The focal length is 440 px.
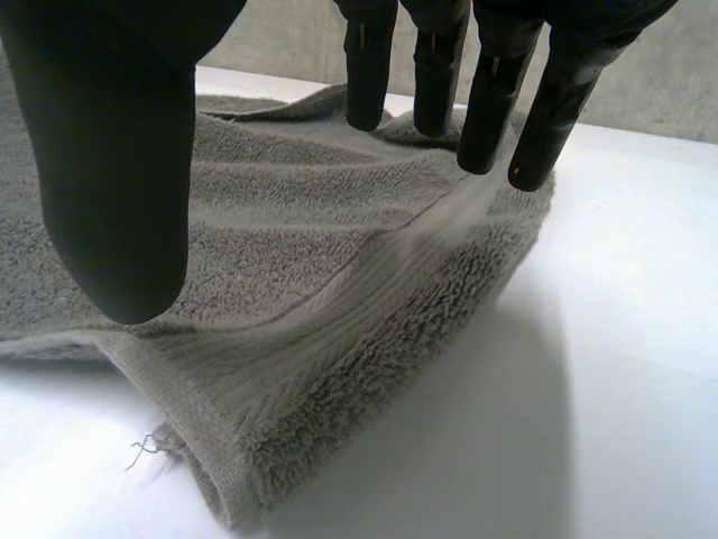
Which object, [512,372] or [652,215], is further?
[652,215]

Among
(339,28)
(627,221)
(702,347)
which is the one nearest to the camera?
(702,347)

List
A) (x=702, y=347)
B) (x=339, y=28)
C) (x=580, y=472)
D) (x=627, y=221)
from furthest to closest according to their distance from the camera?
(x=339, y=28), (x=627, y=221), (x=702, y=347), (x=580, y=472)

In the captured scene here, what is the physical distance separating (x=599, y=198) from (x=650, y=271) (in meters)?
0.11

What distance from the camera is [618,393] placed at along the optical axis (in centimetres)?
25.4

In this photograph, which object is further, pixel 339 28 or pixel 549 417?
pixel 339 28

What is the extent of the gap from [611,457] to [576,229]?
0.21 m

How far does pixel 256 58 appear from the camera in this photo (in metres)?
0.73

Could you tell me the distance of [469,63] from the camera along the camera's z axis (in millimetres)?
630

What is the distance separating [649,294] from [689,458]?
0.13 metres

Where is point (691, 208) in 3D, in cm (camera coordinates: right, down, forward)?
(32.6, -5.6, 42.4)

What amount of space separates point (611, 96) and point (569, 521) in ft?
1.90

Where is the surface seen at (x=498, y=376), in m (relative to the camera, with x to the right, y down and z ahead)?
(0.086, 0.066, 0.264)

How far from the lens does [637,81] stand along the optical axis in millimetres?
574

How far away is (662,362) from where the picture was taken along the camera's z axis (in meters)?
0.27

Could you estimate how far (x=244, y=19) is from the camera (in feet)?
2.31

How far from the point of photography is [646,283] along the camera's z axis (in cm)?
33.1

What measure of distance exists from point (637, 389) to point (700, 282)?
140 millimetres

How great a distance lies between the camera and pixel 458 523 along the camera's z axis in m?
0.20

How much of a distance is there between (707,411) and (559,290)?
0.11m

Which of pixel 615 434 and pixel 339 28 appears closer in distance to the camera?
pixel 615 434

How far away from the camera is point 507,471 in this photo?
0.705 feet

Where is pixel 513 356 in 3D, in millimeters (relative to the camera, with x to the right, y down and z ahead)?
(99, 57, 276)
